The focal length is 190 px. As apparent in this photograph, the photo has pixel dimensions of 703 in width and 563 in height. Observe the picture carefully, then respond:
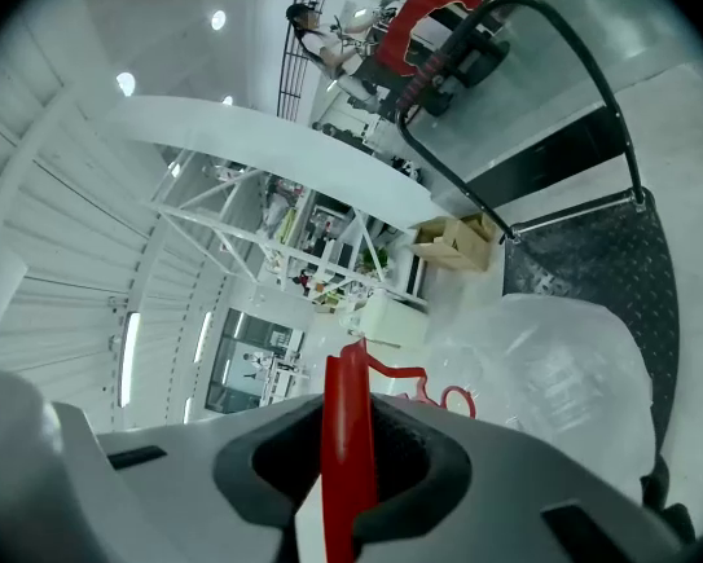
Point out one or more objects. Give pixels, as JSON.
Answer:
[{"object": "red strap", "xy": [351, 444]}, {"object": "cart deck", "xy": [613, 268]}]

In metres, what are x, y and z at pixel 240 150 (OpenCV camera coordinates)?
(-0.634, -0.768, 0.939)

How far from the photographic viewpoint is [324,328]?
3.982 meters

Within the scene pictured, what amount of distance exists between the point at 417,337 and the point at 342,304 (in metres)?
1.584

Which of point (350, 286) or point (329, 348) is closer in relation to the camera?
point (350, 286)

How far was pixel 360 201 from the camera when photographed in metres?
1.165

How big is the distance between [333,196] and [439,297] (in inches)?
36.98

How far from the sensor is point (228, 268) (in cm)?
245.5

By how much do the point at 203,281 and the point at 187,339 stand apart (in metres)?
1.413

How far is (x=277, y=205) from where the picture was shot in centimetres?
124.2

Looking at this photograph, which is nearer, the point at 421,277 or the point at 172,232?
the point at 421,277

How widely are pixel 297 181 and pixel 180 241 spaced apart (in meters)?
2.858

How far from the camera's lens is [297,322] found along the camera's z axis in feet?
18.689

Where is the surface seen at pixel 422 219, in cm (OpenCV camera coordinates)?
(46.2, -41.0, 122.1)

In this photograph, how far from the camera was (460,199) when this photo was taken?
41.98 inches

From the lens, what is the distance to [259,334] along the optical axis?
5.415 meters

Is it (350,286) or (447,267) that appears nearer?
(447,267)

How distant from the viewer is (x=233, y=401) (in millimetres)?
4785
